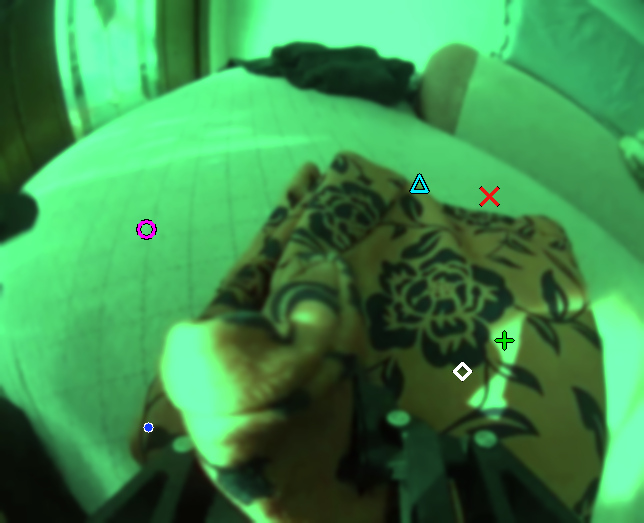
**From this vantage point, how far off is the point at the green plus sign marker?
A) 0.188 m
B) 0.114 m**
B

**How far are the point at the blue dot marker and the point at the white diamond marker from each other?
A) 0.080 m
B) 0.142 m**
B

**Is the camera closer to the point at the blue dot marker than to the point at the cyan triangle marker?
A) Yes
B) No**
A

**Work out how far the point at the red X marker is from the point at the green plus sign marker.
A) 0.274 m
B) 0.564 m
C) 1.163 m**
A

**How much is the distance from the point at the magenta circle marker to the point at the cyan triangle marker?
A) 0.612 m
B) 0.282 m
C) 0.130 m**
B

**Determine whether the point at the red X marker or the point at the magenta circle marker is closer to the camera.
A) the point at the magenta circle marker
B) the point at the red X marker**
A

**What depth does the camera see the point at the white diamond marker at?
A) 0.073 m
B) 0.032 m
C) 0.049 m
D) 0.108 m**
D

